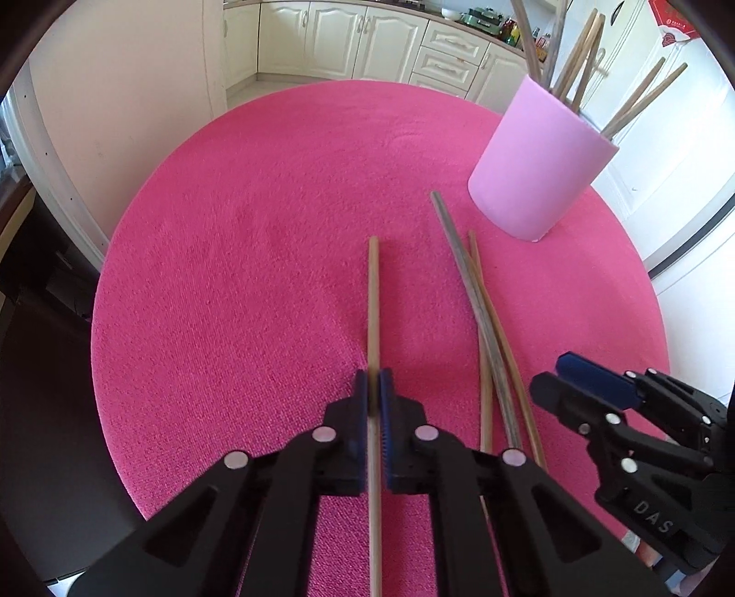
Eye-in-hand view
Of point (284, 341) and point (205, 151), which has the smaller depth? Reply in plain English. Of point (284, 341) and point (205, 151), the camera is closer to point (284, 341).
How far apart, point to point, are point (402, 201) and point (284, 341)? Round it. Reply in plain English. The real-world distance between point (402, 201) and point (284, 341) is approximately 13 centimeters.
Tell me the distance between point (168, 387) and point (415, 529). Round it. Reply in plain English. A straight line from point (168, 387) to point (415, 529) would be 14 centimeters long.
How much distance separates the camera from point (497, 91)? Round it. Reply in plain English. Point (497, 91) appears at a camera distance of 133 centimeters.
